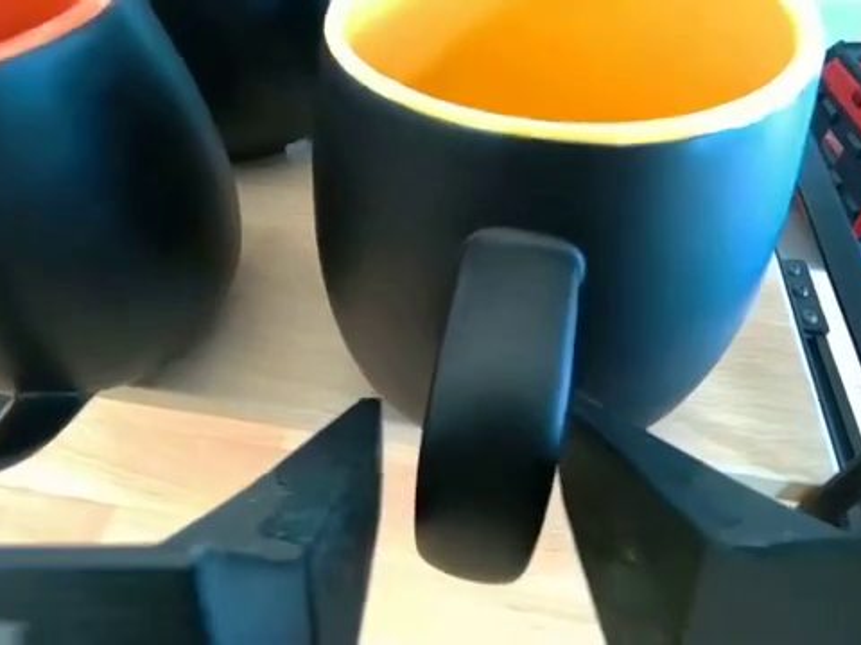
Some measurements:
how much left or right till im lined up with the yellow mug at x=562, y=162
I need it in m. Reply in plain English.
My estimate is 0.012 m to the right.
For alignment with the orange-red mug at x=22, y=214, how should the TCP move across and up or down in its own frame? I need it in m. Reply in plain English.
You'd move 0.093 m to the left and 0.034 m up.
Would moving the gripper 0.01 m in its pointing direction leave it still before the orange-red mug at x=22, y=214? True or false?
true
